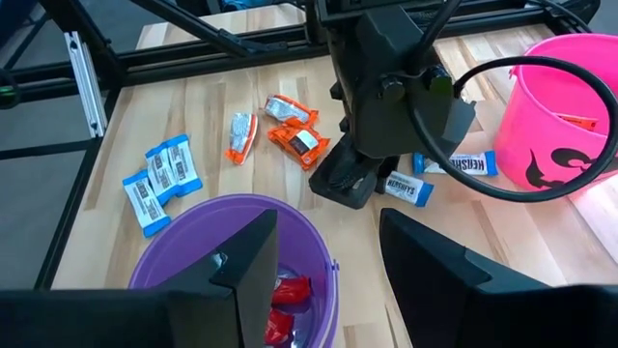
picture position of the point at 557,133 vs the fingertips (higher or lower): Higher
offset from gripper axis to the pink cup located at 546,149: Right: 21.6 centimeters / down: 2.8 centimeters
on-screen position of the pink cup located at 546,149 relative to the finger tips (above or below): Above
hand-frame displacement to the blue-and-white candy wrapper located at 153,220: Left: 19.3 centimeters / down: 12.7 centimeters / forward: 22.9 centimeters
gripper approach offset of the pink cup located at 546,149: 19.0 centimeters
